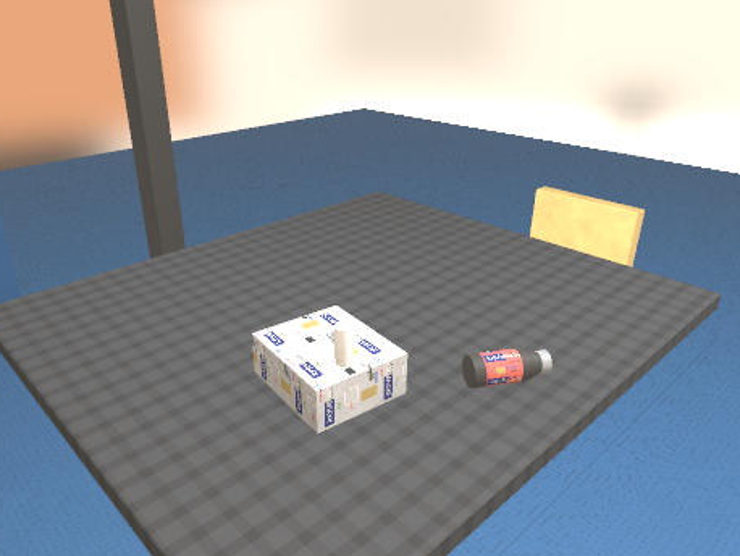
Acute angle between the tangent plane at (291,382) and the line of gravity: 1 deg
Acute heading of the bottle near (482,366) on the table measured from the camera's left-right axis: 14 deg
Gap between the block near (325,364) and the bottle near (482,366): 8.2 centimeters
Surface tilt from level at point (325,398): 90 deg
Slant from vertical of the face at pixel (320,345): 90 deg
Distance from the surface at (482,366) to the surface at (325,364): 19.6 centimeters
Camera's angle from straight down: 65 deg
